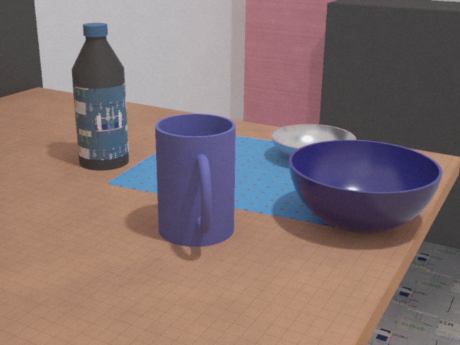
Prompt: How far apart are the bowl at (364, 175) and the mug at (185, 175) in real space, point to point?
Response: 241 mm

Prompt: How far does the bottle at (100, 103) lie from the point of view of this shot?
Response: 769 mm

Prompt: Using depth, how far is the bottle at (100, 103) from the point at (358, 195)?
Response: 355 mm

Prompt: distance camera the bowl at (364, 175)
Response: 722 mm

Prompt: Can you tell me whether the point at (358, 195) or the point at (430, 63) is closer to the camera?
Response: the point at (358, 195)

